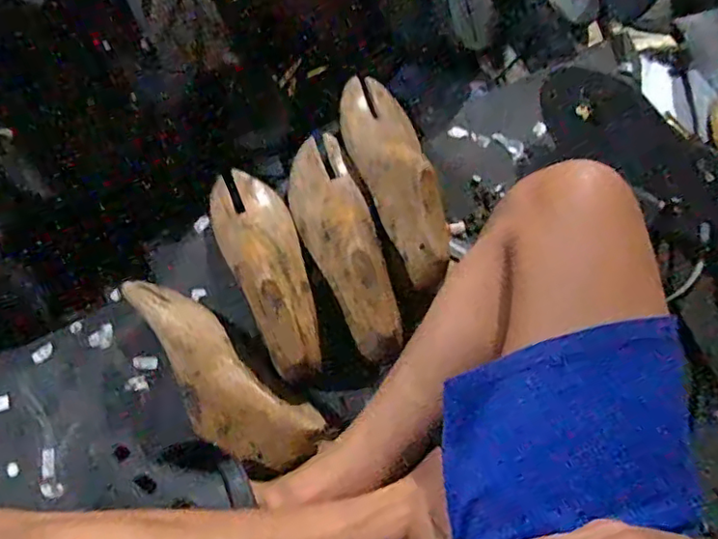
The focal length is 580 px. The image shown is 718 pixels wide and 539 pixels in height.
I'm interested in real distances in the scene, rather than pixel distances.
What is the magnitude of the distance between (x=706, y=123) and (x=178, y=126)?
1.918 feet

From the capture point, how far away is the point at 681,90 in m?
0.679

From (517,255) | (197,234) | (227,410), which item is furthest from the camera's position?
(197,234)

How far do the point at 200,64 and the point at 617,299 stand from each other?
441mm

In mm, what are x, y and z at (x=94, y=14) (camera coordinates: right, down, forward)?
(-239, -230, 525)

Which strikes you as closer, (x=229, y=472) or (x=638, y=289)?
(x=638, y=289)

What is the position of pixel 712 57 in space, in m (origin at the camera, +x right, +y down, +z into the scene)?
(0.368, -0.220, 0.604)

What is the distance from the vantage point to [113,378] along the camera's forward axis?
0.583 meters

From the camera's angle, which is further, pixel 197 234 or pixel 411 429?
pixel 197 234

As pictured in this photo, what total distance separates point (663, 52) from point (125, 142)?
61.2 centimetres

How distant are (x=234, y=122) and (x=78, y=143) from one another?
151 mm

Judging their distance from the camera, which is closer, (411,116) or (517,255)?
(517,255)

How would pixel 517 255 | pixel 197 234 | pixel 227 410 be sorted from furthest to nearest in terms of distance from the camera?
1. pixel 197 234
2. pixel 227 410
3. pixel 517 255

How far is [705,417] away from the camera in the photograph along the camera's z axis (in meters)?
0.573

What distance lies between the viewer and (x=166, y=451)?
0.560 m

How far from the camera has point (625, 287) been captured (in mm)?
457

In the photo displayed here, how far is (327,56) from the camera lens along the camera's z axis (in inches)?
24.12

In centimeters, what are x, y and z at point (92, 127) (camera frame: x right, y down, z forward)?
(-25.9, -13.7, 56.3)

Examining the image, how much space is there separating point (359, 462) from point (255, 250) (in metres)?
0.216

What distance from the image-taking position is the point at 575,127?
642 mm

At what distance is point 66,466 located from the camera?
21.88 inches

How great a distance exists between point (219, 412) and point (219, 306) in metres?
0.128

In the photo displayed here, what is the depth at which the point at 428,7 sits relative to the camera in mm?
643
